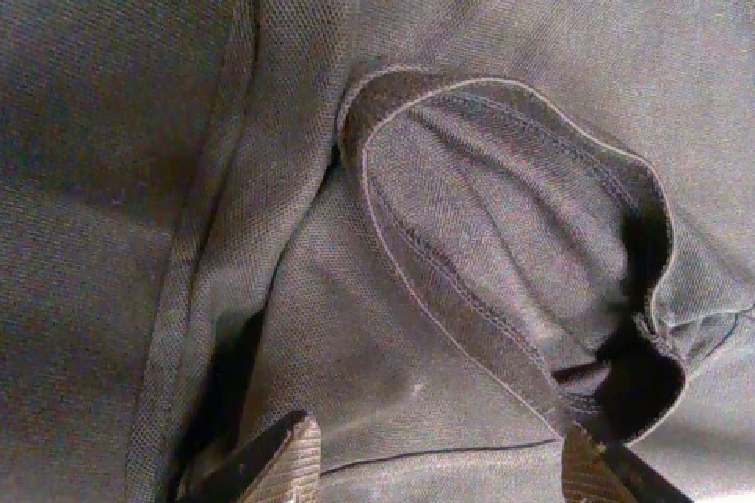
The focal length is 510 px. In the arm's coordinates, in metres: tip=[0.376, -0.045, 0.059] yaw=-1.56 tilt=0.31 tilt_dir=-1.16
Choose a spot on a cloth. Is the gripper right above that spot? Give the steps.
Cloth: at (469, 290)
Spot straight below the gripper: (381, 301)
Gap right in the image ≈ 0.024 m
Gap up in the image ≈ 0.005 m
Image right, in the arm's axes = (cos(yaw), sin(yaw)) = (cos(-1.56), sin(-1.56)) = (0.011, -1.000)
Image up, in the arm's axes = (-sin(yaw), cos(yaw)) = (1.000, 0.011)
Move = gap right × image right + gap up × image up = 0.024 × (0.011, -1.000) + 0.005 × (1.000, 0.011) = (0.005, -0.024) m
Goal = tip + move = (0.376, -0.045) + (0.005, -0.024) = (0.381, -0.069) m
Distance to move = √(0.005² + (-0.024)²) = 0.025 m
Lined up (within 0.02 m)? 0.025 ≥ 0.02, so no
